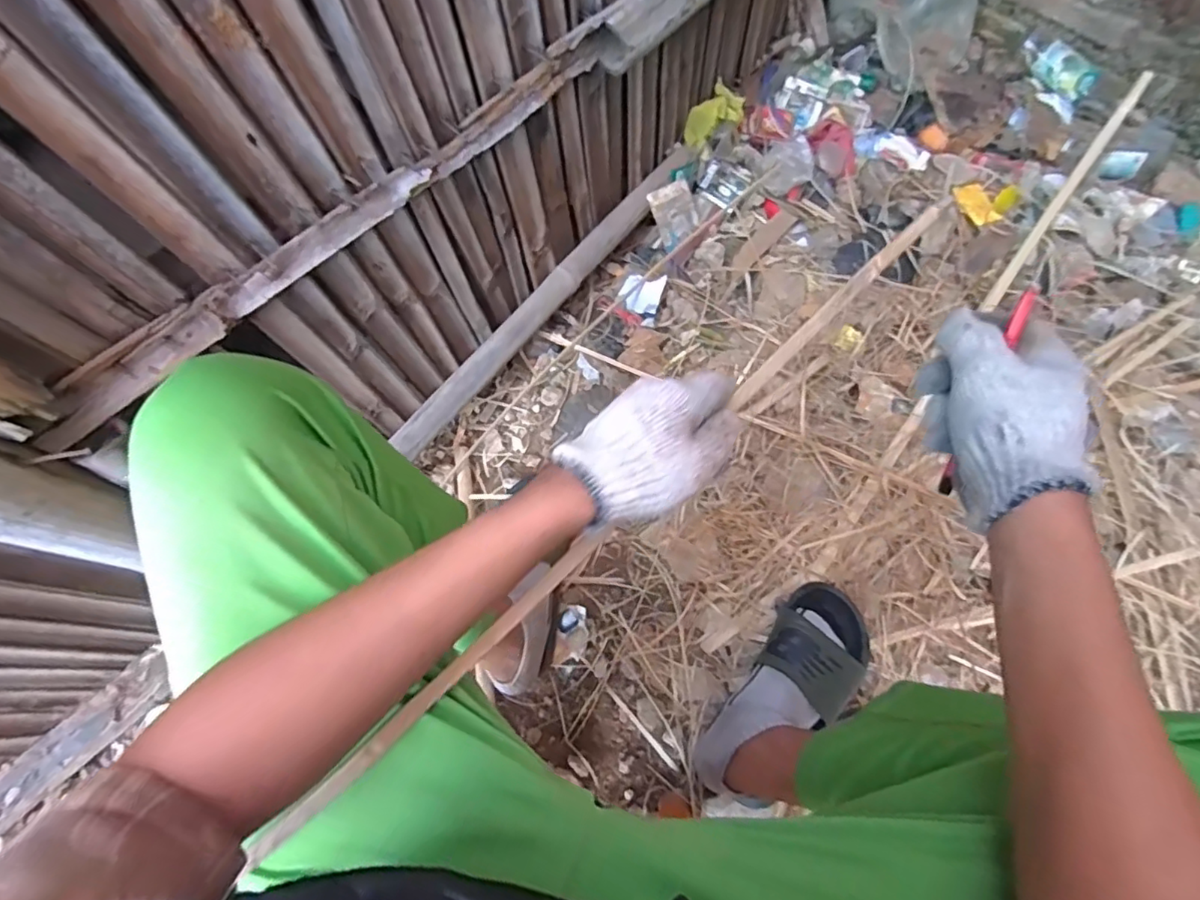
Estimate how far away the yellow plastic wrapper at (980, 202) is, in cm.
95.1
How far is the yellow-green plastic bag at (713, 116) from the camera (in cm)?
95.3
